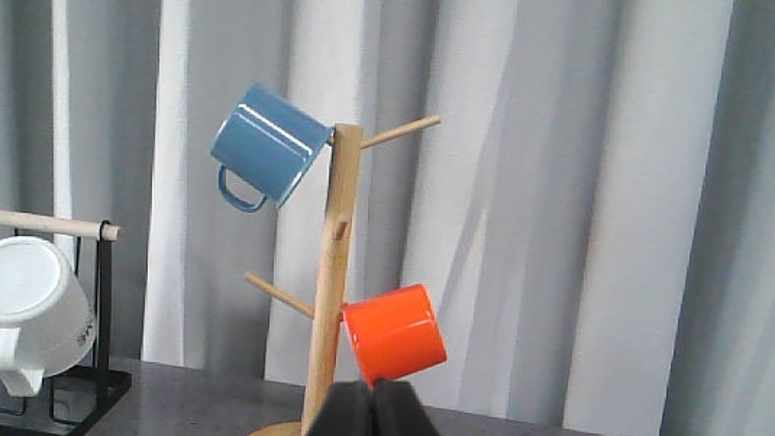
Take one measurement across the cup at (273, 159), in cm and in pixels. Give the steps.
Physical size ≈ 6.6 cm
Opposite edges: (222, 126), (301, 178)
Size in pixels = √((301 − 222)² + (178 − 126)²) = 95 px
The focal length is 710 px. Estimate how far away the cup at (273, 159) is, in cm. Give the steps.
Distance from the camera = focal length × physical size / size in pixels = 710 × 6.6 / 95 = 49.3 cm
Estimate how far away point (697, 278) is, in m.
0.688
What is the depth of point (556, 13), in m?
0.632
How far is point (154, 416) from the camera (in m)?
0.659
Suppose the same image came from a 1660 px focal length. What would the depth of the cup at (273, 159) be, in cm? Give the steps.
Distance from the camera = focal length × physical size / size in pixels = 1660 × 6.6 / 95 = 115.3 cm
